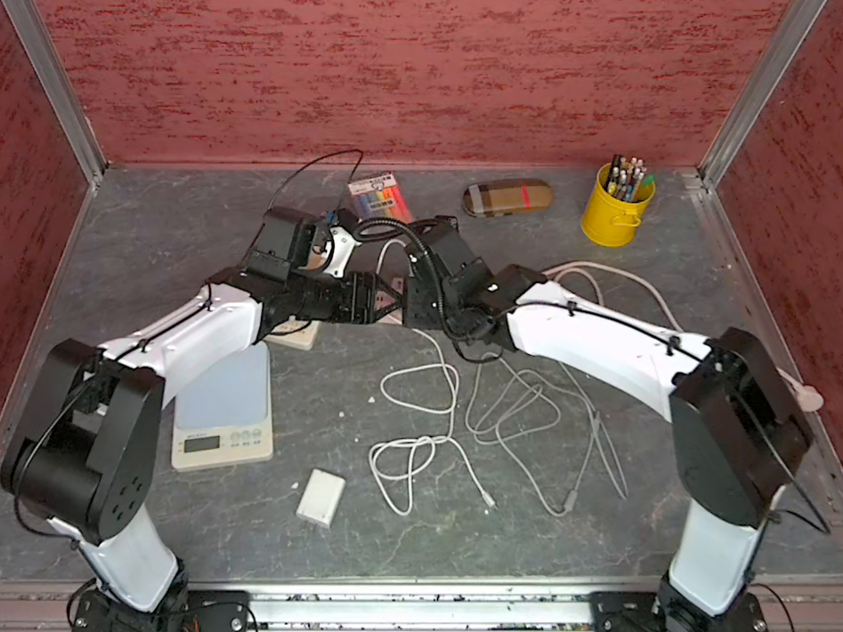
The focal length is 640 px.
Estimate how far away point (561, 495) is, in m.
0.85
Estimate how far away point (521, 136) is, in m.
1.20
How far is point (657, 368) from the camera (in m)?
0.51
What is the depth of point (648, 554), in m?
0.81
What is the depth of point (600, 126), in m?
1.19
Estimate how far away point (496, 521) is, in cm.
83.6
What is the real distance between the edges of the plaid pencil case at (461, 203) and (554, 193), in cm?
17.6
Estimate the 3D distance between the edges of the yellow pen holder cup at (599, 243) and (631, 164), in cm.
17.6
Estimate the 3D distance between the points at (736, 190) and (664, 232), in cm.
19.2
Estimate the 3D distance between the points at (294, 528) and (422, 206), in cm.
57.8
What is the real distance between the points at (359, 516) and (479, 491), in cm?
16.2
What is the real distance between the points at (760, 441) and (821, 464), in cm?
55.7
